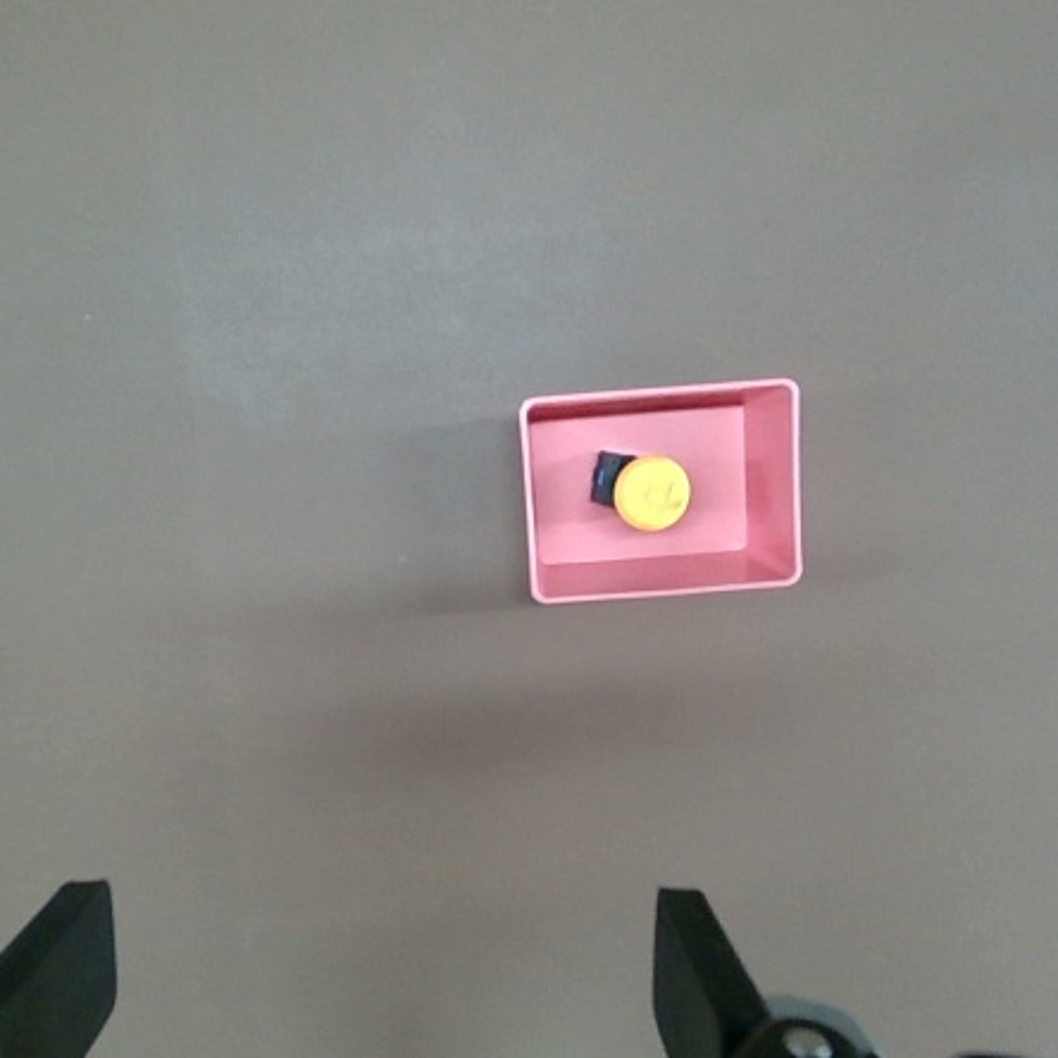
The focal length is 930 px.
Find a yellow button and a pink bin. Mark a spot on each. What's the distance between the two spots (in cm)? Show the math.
Yellow button: pixel (651, 494), depth ≈ 47.0 cm
Pink bin: pixel (730, 434), depth ≈ 54.5 cm
Gap in the image plane ≈ 7.5 cm
Depth gap = 54.5 - 47.0 = 7.5 cm
Straight-line distance = sqrt(gap in the image plane^2 + depth gap^2) = sqrt(7.5^2 + 7.5^2) = 10.6 cm
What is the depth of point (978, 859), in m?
0.588
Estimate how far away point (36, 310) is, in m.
0.539
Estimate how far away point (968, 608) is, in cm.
56.2
